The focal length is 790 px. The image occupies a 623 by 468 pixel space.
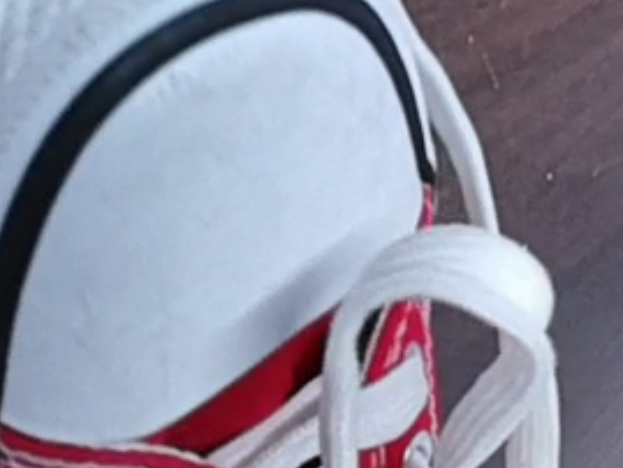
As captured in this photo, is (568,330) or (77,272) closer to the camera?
(77,272)

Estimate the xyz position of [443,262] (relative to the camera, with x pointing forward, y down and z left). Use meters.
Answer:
(0.083, 0.003, -0.014)

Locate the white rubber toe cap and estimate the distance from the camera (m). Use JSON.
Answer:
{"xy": [177, 202], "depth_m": 0.072}

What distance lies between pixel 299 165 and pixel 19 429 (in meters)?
0.040

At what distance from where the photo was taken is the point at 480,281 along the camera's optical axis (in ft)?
0.267

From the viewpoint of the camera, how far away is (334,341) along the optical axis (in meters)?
0.092

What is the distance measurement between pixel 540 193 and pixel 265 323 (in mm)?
141

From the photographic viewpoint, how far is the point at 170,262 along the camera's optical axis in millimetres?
75

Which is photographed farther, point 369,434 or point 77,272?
point 369,434

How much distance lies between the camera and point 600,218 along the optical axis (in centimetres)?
24.2

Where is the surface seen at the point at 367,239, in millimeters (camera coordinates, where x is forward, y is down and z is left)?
(97, 1, -7)

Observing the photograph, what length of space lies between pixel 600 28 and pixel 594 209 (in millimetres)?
59

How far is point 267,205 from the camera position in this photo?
0.264 ft

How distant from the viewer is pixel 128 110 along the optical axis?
6.5cm

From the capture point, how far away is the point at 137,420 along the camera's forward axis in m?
0.079

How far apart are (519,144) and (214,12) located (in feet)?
0.461

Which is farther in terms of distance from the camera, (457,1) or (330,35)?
(457,1)

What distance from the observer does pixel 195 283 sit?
0.078m
